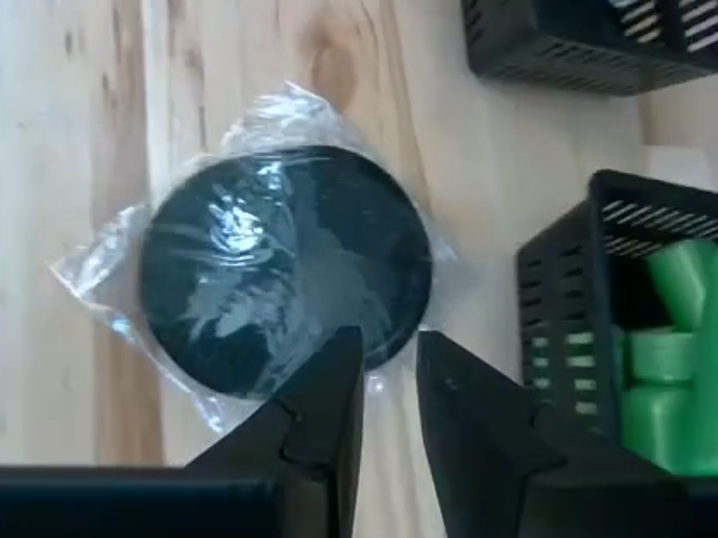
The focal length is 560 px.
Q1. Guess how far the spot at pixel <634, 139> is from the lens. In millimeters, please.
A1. Roughly 260 mm.

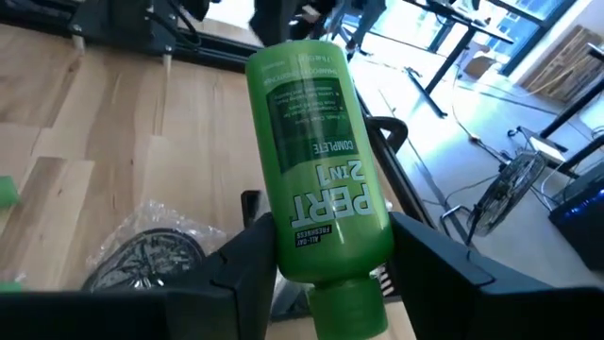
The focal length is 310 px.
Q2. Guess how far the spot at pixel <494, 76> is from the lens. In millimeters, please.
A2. Roughly 4655 mm.

